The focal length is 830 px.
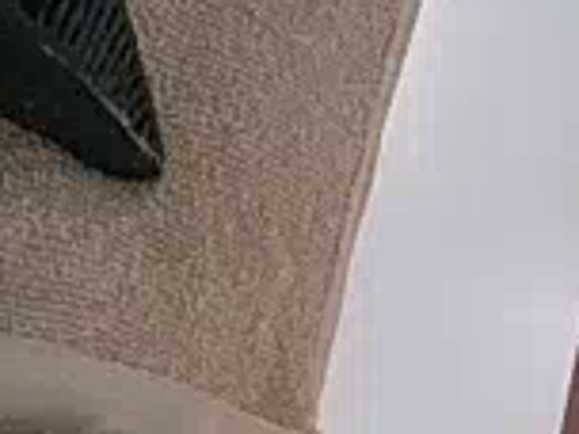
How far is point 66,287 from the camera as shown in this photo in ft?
0.587

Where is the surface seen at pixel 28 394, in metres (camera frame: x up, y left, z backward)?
(-0.034, 0.048, -0.165)

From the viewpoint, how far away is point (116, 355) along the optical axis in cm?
18.6

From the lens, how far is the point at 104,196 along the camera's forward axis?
0.185m

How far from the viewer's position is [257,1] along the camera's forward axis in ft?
0.700

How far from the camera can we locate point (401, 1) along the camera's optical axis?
0.253m

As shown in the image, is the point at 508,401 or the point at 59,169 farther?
the point at 508,401

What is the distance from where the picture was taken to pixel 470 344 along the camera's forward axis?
1.014 feet

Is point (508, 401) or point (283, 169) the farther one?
point (508, 401)

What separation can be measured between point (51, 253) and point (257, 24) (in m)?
0.076

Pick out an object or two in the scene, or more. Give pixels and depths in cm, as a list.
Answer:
- pale hem (13, 374): 16.3 cm

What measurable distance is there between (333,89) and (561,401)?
212mm

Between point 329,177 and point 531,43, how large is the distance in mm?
150

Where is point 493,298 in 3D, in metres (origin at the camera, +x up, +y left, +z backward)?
(-0.032, -0.081, -0.321)

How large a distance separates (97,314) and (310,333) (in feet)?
0.214

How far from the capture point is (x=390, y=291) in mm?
274

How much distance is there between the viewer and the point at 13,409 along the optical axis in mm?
164

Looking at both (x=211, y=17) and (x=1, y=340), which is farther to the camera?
(x=211, y=17)
